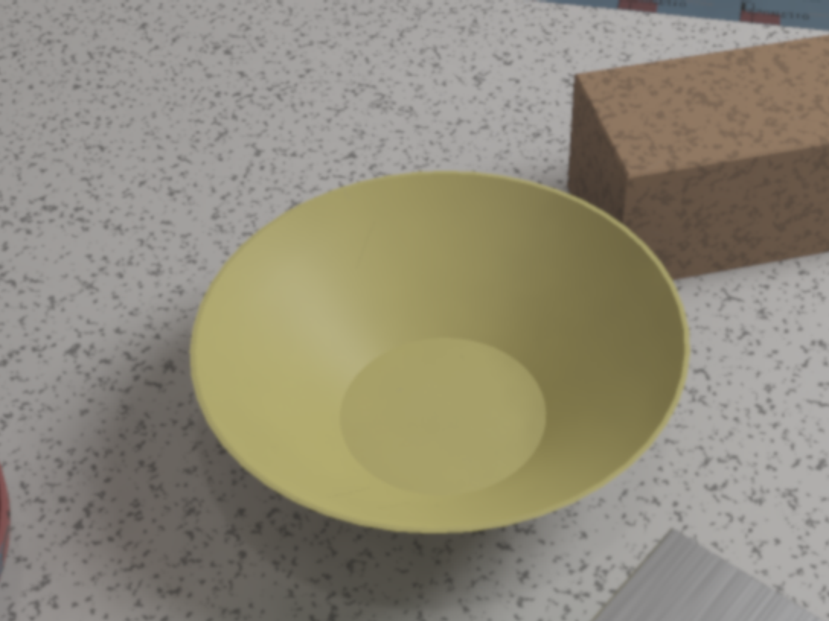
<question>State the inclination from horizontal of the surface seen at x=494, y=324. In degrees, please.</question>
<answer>41°</answer>
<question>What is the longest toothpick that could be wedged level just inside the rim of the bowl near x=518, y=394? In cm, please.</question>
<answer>14.5 cm</answer>
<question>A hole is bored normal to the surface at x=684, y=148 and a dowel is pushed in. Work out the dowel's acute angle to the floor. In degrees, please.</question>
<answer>90°</answer>
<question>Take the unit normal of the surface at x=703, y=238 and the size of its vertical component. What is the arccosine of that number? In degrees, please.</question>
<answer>90°</answer>
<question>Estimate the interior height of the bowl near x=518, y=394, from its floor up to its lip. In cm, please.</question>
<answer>3.9 cm</answer>
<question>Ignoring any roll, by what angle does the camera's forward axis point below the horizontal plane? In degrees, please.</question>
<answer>45°</answer>
